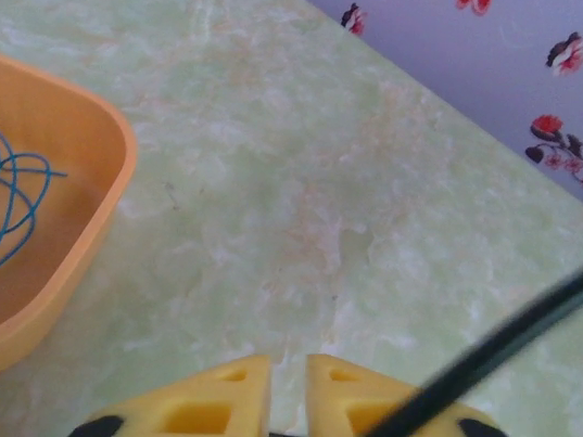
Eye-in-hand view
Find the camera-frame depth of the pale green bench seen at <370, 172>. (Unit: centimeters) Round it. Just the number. 39
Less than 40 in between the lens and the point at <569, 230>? Yep.
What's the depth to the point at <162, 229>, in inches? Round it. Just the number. 11
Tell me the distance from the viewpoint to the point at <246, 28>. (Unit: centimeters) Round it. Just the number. 46
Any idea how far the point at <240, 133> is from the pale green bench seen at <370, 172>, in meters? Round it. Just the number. 0.12
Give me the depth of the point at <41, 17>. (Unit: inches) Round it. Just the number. 14
